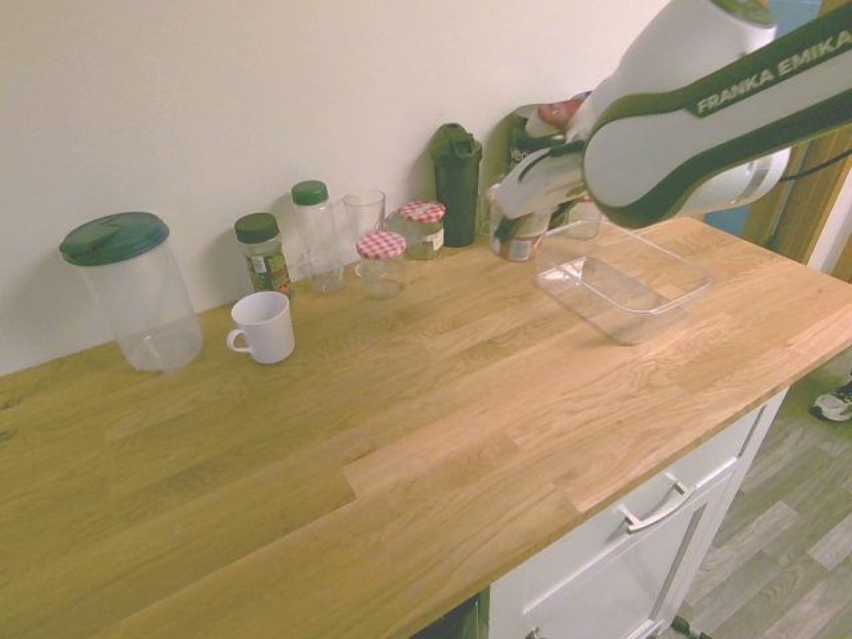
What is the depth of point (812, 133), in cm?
31.0
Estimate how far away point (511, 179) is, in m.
0.55
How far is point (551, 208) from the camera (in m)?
0.69
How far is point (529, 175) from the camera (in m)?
0.53
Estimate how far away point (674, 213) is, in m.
0.41
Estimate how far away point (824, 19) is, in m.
0.29
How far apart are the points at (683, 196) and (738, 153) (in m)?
0.05
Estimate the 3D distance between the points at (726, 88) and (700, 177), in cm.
5.7
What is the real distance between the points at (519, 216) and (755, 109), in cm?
32.4
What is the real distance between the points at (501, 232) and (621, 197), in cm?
29.2
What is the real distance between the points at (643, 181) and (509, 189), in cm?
19.2
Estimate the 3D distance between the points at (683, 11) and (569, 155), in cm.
15.2
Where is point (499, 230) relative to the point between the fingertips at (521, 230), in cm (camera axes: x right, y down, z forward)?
-3.2, 0.4, -2.2
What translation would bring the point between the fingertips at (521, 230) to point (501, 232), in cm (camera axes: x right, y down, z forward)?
-3.0, 0.6, -2.4
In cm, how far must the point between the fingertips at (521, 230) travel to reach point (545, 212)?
4.0
